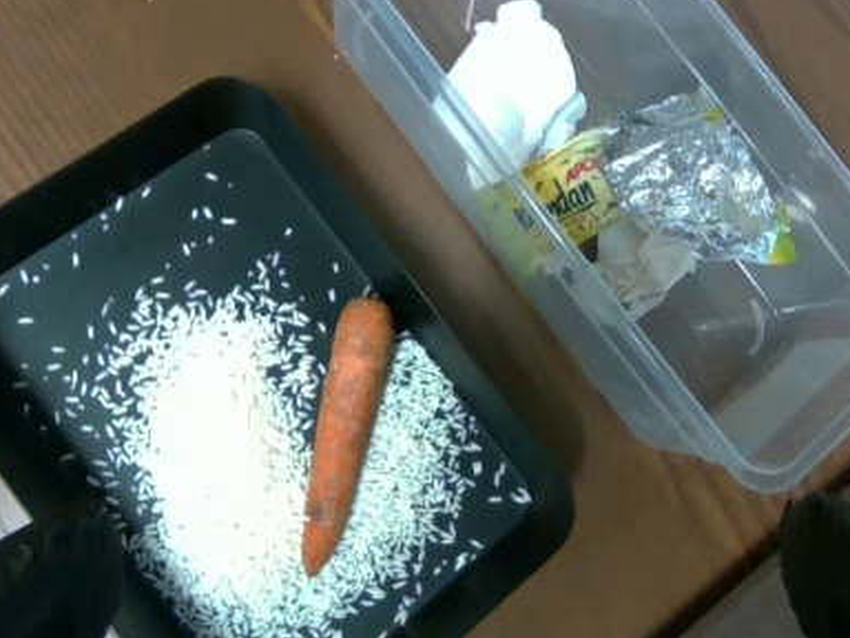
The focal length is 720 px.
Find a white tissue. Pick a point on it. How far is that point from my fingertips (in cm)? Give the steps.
Where the fingertips would meet: pixel (438, 534), depth ≈ 9.5 cm
White tissue: pixel (512, 71), depth ≈ 37.7 cm
Forward = object depth - fingertip depth = 37.7 - 9.5 = 28.2 cm
Right of the fingertips ≈ 3.6 cm
Down from the fingertips ≈ -14.3 cm
Distance = √(forward² + right² + down²) = √(28.2² + 3.6² + (-14.3)²) = 31.8 cm
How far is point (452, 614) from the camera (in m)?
0.338
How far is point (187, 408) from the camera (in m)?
0.343
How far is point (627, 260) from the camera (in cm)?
37.5
